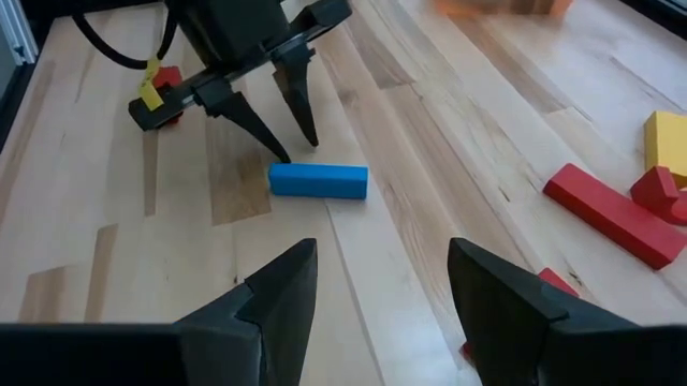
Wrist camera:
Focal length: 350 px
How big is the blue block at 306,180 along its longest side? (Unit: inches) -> 3.0 inches.
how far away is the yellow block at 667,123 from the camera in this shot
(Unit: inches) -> 11.7 inches.
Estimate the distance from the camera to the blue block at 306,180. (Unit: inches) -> 10.6 inches.
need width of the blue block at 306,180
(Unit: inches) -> 1.0 inches.
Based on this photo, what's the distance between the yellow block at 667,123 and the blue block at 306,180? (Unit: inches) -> 12.3 inches.
